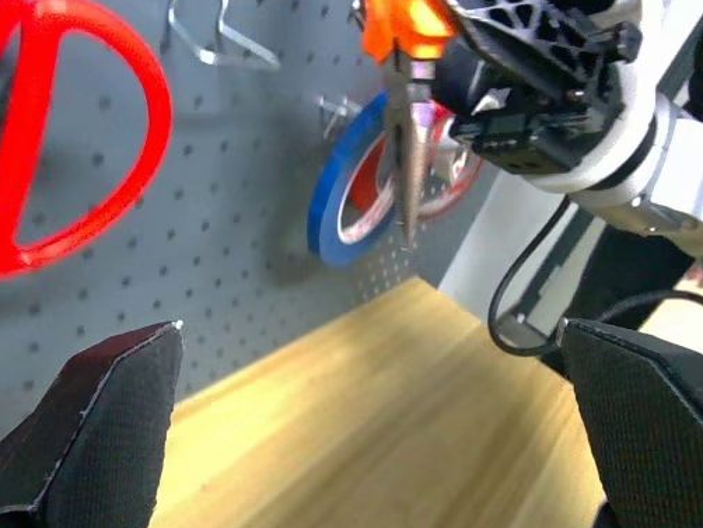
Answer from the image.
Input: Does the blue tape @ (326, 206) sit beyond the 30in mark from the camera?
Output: no
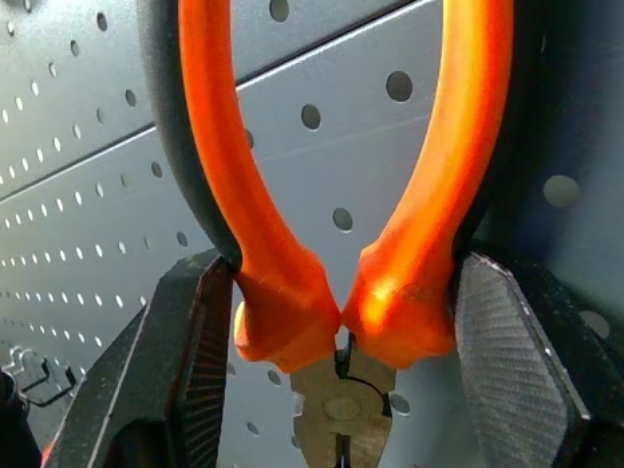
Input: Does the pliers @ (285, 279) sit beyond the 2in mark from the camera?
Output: yes
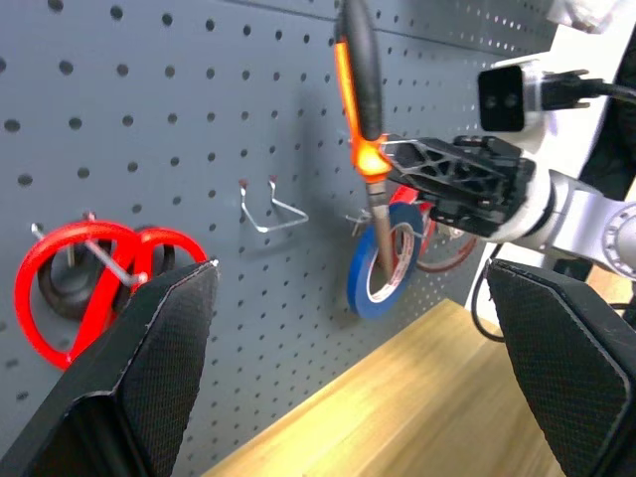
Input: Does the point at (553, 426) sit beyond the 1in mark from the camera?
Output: yes
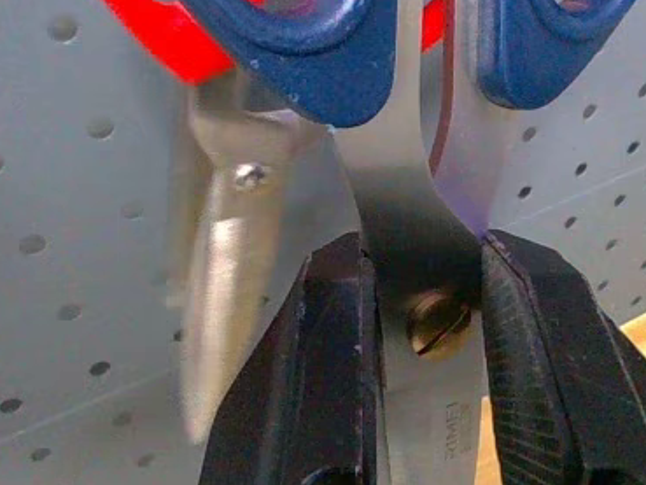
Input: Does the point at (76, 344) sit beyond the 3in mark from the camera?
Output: yes
